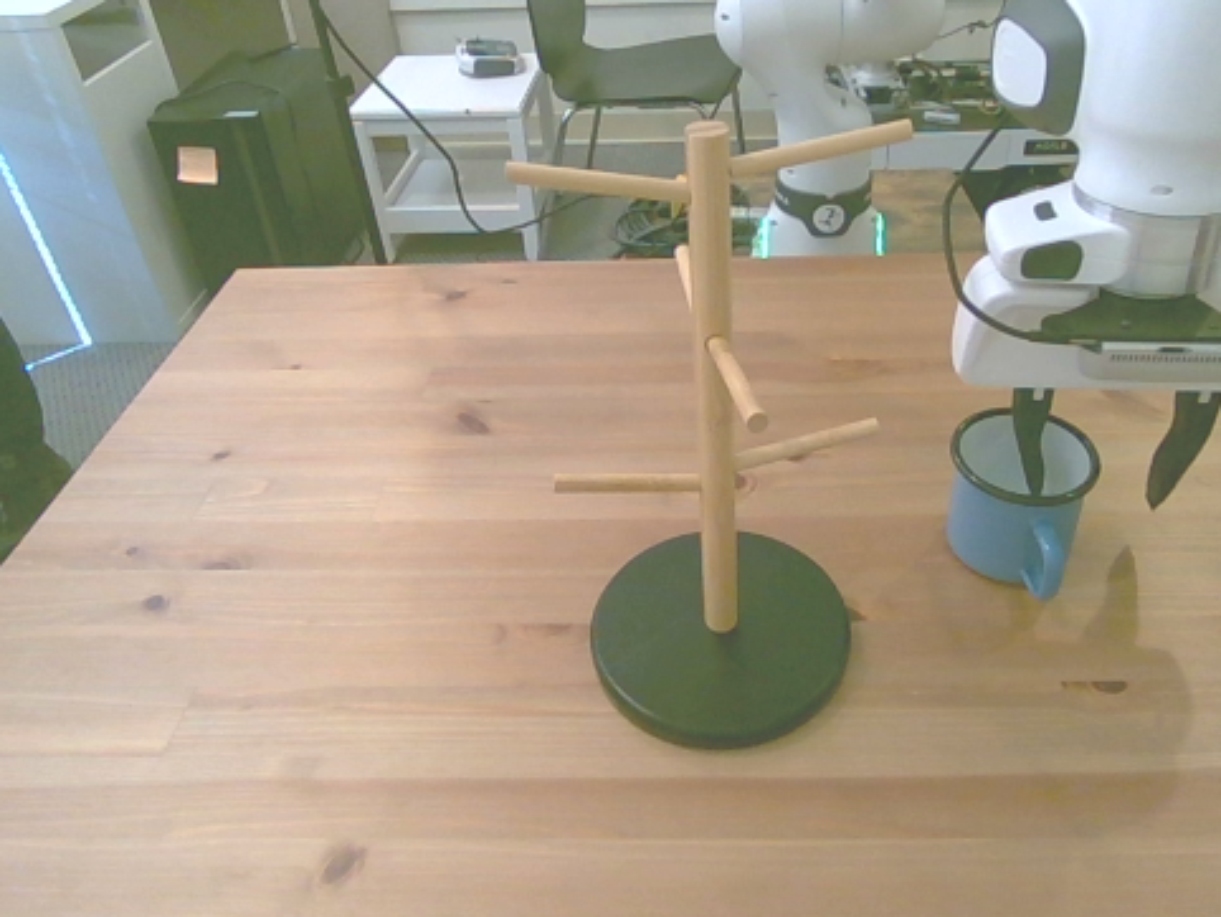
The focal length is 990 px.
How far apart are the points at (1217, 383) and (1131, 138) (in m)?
0.173
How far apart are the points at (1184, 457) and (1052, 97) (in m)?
0.244
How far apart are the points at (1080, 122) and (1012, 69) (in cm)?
5.8
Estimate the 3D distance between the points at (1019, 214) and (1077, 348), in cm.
8.7
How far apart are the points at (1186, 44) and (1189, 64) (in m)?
0.010
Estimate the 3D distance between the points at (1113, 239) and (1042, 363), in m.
0.094
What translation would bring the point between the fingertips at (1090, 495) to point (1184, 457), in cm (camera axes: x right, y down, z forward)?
4.3, -3.0, -3.7
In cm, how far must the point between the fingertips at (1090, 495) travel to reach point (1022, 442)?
7.2
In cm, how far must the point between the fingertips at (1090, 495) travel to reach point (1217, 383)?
11.4
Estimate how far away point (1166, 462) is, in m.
0.620
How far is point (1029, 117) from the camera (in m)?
0.570
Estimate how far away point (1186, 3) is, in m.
0.463
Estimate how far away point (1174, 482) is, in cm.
62.7
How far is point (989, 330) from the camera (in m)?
0.580
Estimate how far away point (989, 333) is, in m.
0.581
